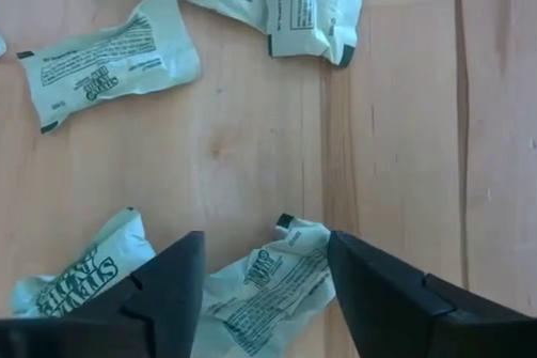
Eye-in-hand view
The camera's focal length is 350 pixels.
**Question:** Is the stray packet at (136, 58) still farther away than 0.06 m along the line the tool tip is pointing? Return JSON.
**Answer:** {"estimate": false}

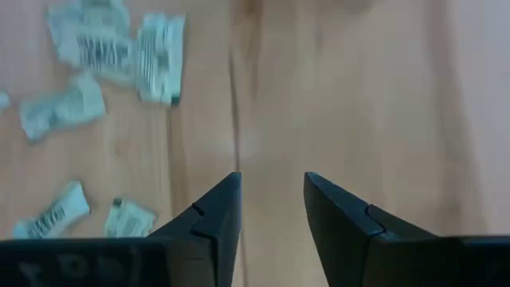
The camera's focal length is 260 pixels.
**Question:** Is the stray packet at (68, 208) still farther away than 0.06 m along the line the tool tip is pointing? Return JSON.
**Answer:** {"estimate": false}

